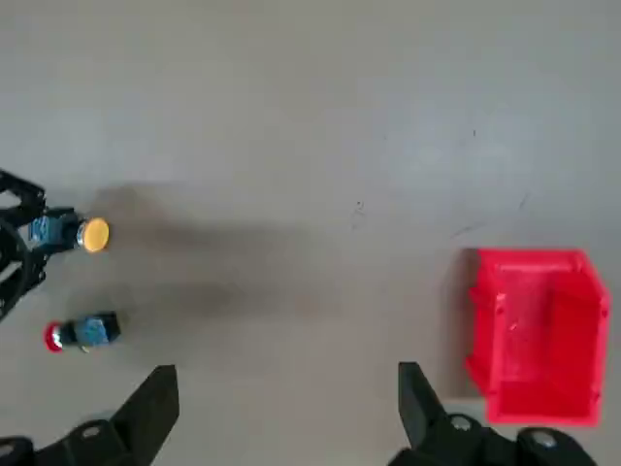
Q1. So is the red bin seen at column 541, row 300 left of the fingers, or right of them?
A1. right

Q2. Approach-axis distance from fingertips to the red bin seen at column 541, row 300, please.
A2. approx. 284 millimeters

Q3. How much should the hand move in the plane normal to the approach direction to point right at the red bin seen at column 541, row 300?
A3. 281 millimeters right; 57 millimeters down

